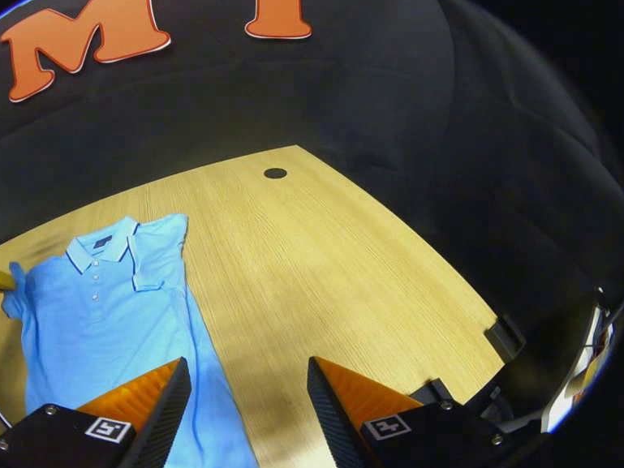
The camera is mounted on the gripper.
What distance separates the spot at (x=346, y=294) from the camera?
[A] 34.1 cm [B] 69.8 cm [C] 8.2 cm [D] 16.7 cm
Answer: A
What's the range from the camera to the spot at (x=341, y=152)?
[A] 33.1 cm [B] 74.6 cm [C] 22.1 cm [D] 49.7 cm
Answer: B
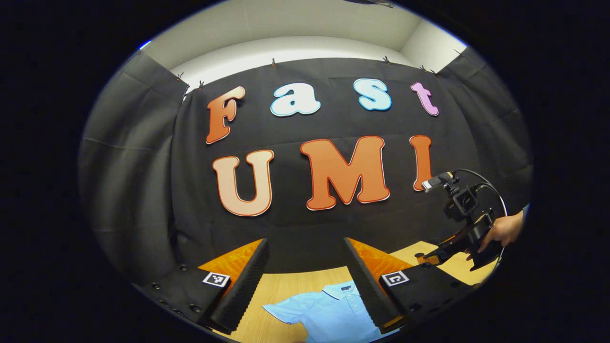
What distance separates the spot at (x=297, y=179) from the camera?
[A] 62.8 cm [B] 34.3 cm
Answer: A
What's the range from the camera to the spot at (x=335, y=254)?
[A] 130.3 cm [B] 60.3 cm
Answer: B
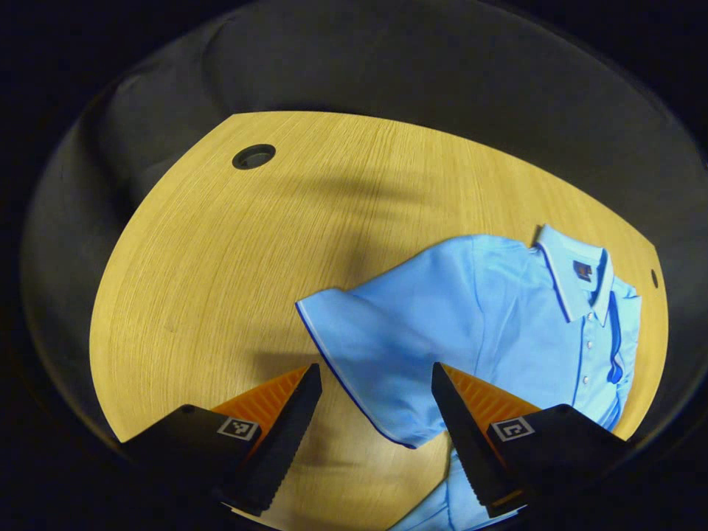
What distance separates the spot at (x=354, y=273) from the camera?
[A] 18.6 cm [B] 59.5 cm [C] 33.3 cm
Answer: A
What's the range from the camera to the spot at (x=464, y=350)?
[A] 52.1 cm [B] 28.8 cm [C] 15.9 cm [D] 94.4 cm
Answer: C
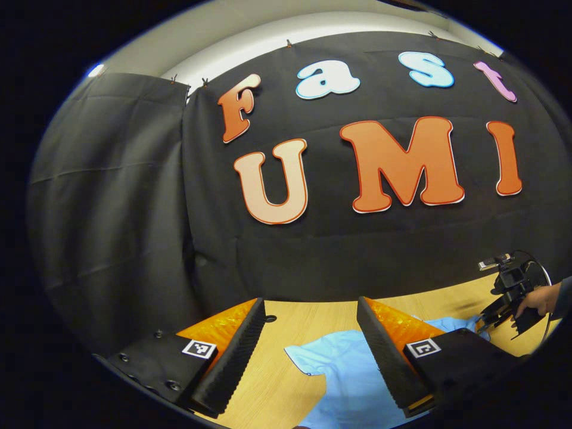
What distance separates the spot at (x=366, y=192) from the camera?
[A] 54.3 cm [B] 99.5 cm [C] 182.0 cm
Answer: A
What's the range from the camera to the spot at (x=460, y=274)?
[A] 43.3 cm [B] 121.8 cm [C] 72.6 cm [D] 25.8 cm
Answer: A
